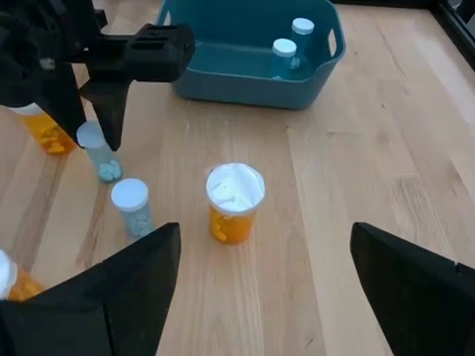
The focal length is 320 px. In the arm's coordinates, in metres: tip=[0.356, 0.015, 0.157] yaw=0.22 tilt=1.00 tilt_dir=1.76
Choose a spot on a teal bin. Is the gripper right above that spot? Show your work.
Teal bin: pixel (237, 26)
Going straight down, the gripper lands at: (236, 333)
Error right in the picture ≈ 0.000 m
Error up in the picture ≈ 0.370 m
Picture right, in the arm's axes = (cos(yaw), sin(yaw)) = (cos(0.22), sin(0.22)) = (0.976, 0.218)
Picture up, in the arm's axes = (-sin(yaw), cos(yaw)) = (-0.218, 0.976)
Move = error right × picture right + error up × picture up = 0.000 × (0.976, 0.218) + 0.370 × (-0.218, 0.976) = (-0.081, 0.361) m
New position = tip + move = (0.356, 0.015) + (-0.081, 0.361) = (0.275, 0.376) m
Distance to move = √((-0.081)² + 0.361²) = 0.370 m
Lined up (within 0.02 m)? 0.370 ≥ 0.02, so no
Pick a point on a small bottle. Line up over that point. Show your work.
Small bottle: pixel (130, 192)
Going straight down, the gripper lands at: (236, 333)
Error right in the picture ≈ -0.083 m
Error up in the picture ≈ 0.083 m
Picture right, in the arm's axes = (cos(yaw), sin(yaw)) = (cos(0.22), sin(0.22)) = (0.976, 0.218)
Picture up, in the arm's axes = (-sin(yaw), cos(yaw)) = (-0.218, 0.976)
Move = error right × picture right + error up × picture up = -0.083 × (0.976, 0.218) + 0.083 × (-0.218, 0.976) = (-0.099, 0.063) m
New position = tip + move = (0.356, 0.015) + (-0.099, 0.063) = (0.257, 0.078) m
Distance to move = √((-0.099)² + 0.063²) = 0.117 m
Already lined up (within 0.02 m)? 0.117 ≥ 0.02, so no
